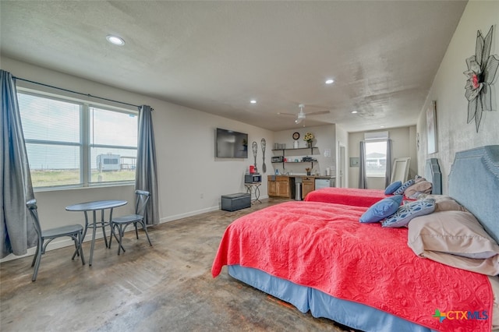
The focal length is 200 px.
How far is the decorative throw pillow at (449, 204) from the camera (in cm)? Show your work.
Edges: (425, 197), (467, 211)
Actual span ~ 37.4 cm
Span in the image = sqrt((467 - 425)**2 + (211 - 197)**2) = 44 px
Distance = focal length * actual span / span in the image = 200 * 37.4 / 44 = 170.0 cm
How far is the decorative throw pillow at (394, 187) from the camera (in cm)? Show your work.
Edges: (385, 194), (400, 180)
Actual span ~ 39.3 cm
Span in the image = sqrt((400 - 385)**2 + (194 - 180)**2) = 21 px
Distance = focal length * actual span / span in the image = 200 * 39.3 / 21 = 374.3 cm
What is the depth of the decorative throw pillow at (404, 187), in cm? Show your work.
Edges: (396, 194), (412, 179)
Actual span ~ 39.7 cm
Span in the image = sqrt((412 - 396)**2 + (194 - 179)**2) = 22 px
Distance = focal length * actual span / span in the image = 200 * 39.7 / 22 = 360.9 cm
